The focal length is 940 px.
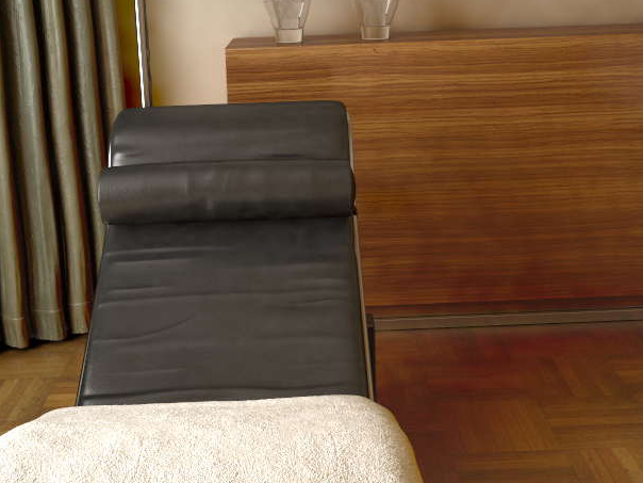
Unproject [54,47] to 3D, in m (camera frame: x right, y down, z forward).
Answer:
(-0.80, -0.58, 2.77)

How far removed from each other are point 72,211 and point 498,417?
1402 millimetres

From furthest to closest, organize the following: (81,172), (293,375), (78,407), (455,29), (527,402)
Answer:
1. (455,29)
2. (81,172)
3. (527,402)
4. (293,375)
5. (78,407)

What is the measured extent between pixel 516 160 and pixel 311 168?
984 mm

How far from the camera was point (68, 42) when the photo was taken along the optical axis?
2.84 m

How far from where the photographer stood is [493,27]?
315cm

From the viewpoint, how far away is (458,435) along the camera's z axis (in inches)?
92.3

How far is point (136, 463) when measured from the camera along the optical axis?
1.25 metres

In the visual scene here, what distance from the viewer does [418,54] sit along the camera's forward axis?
2734mm

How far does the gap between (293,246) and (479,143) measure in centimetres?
94

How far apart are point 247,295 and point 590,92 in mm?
1350

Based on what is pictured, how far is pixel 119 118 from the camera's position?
7.38 feet

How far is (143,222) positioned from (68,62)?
949 millimetres

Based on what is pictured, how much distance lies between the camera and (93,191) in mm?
2937

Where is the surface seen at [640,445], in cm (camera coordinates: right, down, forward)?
(75, 47, 228)

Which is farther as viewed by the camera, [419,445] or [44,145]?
[44,145]

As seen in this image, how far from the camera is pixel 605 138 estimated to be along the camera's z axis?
282 centimetres

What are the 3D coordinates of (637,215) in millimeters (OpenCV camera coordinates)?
(966, -80, 2895)

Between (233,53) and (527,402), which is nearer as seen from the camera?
(527,402)

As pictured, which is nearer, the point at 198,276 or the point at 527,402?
the point at 198,276

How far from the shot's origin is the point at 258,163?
2080mm

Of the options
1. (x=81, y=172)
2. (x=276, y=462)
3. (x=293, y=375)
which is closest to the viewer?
(x=276, y=462)

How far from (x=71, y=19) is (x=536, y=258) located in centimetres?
160
